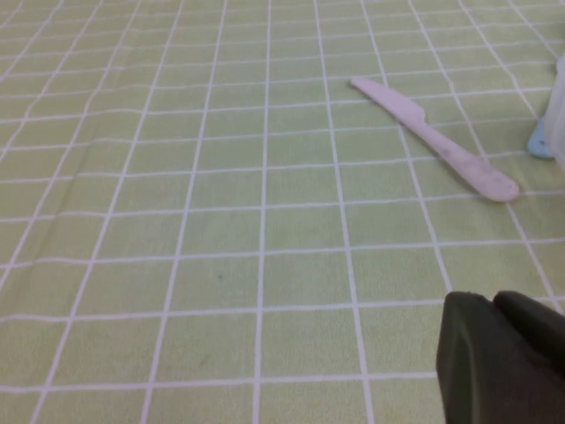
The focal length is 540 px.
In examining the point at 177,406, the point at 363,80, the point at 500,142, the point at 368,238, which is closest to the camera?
the point at 177,406

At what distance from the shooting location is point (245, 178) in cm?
35.7

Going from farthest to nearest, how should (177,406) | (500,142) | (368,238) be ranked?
(500,142) > (368,238) > (177,406)

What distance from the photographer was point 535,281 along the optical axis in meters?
0.27

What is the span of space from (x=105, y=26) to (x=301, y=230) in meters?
0.39

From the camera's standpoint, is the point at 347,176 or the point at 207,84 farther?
the point at 207,84

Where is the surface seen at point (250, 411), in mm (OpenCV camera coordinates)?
(-15, 84, 233)

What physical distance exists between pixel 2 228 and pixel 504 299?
0.32 metres

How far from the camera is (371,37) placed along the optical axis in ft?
1.65

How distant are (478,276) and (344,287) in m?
0.07

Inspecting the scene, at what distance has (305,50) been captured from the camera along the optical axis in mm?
494

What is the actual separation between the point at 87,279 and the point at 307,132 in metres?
0.18

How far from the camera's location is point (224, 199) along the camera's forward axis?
0.34 m

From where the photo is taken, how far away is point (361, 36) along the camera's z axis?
50.6cm

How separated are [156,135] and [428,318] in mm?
245

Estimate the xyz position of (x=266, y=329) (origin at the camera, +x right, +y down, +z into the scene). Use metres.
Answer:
(-0.009, 0.055, 0.264)

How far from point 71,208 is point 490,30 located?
39.3cm

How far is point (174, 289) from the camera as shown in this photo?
11.36 inches

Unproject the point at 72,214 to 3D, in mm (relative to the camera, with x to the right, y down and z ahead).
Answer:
(-134, -2, 342)

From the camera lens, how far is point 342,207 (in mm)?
328

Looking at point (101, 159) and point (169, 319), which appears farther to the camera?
point (101, 159)

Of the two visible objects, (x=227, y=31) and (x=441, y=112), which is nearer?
(x=441, y=112)

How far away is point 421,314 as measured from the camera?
10.39 inches
